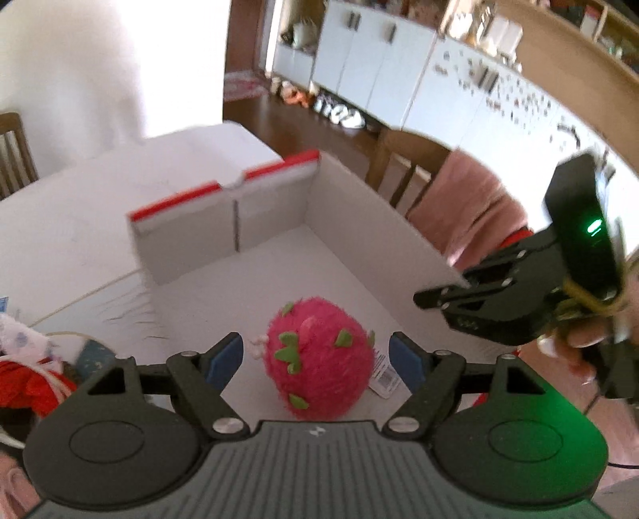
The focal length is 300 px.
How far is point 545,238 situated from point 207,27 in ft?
4.037

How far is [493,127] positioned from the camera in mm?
1309

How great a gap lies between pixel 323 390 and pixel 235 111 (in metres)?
2.326

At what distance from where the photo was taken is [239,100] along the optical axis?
2151mm

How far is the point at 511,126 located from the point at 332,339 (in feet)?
5.452

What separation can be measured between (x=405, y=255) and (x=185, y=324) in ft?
0.721

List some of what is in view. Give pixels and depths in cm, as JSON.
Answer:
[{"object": "pink plush fruit", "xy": [319, 355], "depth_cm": 18.8}, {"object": "white cardboard box", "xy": [352, 223], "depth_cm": 30.9}, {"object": "small white tag", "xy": [383, 379], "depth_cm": 27.5}, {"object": "white table", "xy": [60, 223], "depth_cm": 30.3}]

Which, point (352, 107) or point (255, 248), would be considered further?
point (352, 107)

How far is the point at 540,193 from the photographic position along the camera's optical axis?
1245mm

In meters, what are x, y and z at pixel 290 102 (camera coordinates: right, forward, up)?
(-0.208, 2.242, 1.378)

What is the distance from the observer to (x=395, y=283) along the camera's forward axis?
0.289 meters

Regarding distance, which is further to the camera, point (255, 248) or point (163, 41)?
point (163, 41)

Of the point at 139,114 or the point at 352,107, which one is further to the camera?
the point at 352,107

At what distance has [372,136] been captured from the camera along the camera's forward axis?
2088 millimetres

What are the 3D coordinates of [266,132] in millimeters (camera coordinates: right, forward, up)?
(-333, 1885, 914)

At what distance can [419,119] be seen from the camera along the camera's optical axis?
1.663 meters

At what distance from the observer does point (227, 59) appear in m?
2.303

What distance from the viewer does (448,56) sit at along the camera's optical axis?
4.210ft
